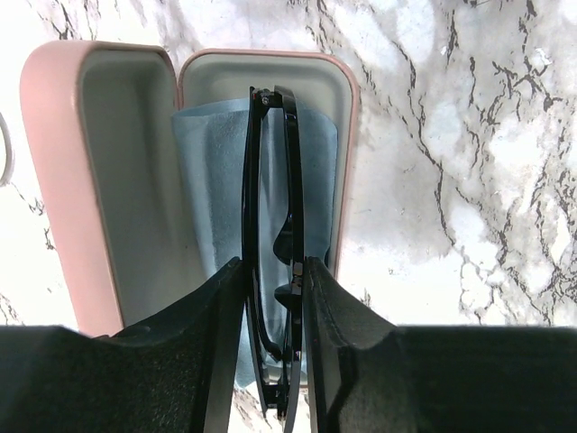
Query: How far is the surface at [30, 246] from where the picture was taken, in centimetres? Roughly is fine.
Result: Maybe 22 centimetres.
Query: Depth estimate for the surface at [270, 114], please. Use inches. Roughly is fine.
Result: It's roughly 5 inches from the lens.
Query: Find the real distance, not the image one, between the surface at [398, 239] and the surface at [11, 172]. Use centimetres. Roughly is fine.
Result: Around 21 centimetres.
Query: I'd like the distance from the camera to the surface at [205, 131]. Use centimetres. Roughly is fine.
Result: Around 14 centimetres.
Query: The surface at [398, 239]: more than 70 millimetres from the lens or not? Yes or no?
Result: Yes
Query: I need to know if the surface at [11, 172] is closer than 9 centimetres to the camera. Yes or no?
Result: No
